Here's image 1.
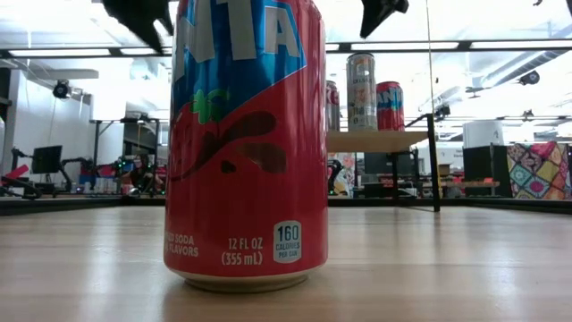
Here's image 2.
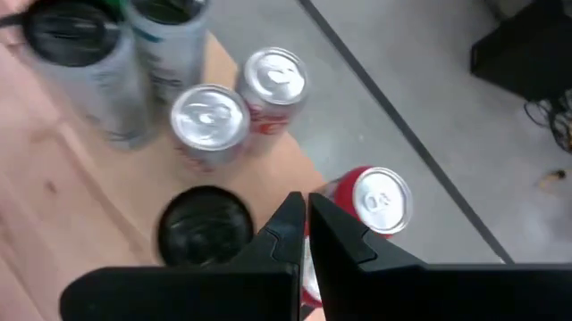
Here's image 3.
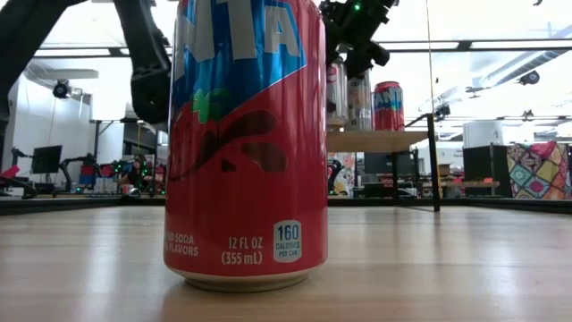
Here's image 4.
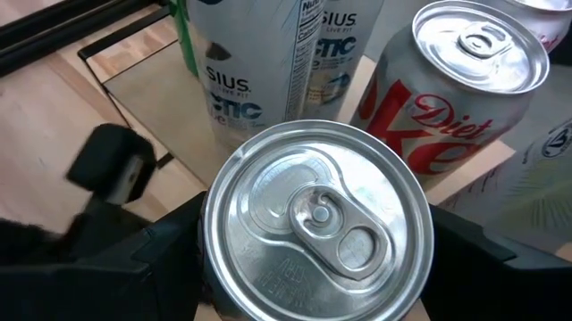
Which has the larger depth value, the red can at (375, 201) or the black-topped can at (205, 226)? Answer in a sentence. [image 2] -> In terms of distance to the camera, between the red can at (375, 201) and the black-topped can at (205, 226) the larger belongs to the red can.
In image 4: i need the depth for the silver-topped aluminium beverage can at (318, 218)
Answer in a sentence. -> The scene depth at the silver-topped aluminium beverage can at (318, 218) is 7.0 cm.
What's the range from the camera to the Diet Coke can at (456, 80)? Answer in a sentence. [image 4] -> The Diet Coke can at (456, 80) is at a depth of 10.5 cm.
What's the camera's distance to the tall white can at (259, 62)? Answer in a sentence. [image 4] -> The tall white can at (259, 62) has a depth from the camera of 10.9 cm.
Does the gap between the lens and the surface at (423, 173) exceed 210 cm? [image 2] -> No.
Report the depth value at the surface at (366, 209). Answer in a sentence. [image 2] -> The surface at (366, 209) has a depth from the camera of 22.8 cm.
